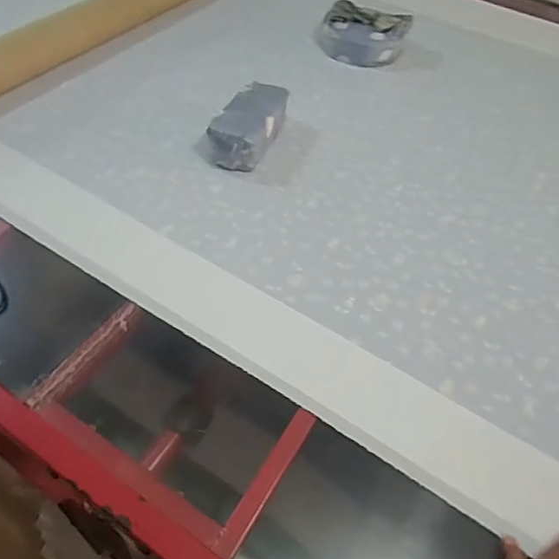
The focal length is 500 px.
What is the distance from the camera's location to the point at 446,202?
3.535ft

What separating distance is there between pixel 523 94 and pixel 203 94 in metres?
0.894

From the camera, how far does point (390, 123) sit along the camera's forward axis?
1264mm

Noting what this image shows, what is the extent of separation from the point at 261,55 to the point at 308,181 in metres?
0.532

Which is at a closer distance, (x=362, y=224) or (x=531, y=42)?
(x=362, y=224)

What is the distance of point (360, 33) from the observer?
1.386 meters

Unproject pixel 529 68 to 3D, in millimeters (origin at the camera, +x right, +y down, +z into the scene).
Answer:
(756, -637, 1538)

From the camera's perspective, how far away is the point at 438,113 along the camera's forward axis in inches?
52.35

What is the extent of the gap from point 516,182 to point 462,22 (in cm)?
88.5

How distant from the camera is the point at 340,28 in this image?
1.412 meters

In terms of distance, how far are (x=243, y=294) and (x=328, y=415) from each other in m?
0.259

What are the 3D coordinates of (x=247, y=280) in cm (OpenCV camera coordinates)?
(-5.7, 0.1, 89.0)

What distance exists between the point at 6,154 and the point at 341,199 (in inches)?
27.56

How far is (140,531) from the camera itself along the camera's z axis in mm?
617

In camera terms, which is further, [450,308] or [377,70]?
[377,70]

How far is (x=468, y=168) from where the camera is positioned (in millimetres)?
1173

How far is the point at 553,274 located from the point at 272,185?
0.567m

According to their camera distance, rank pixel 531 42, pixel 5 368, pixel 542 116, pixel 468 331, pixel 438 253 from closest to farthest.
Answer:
pixel 468 331 → pixel 438 253 → pixel 5 368 → pixel 542 116 → pixel 531 42

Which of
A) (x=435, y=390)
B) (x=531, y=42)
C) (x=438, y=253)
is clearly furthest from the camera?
(x=531, y=42)

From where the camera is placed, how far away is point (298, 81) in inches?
52.27

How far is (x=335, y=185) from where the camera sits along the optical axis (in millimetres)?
1068

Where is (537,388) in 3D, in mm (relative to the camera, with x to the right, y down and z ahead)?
(411, 174, 828)

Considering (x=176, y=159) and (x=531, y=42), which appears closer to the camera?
(x=176, y=159)
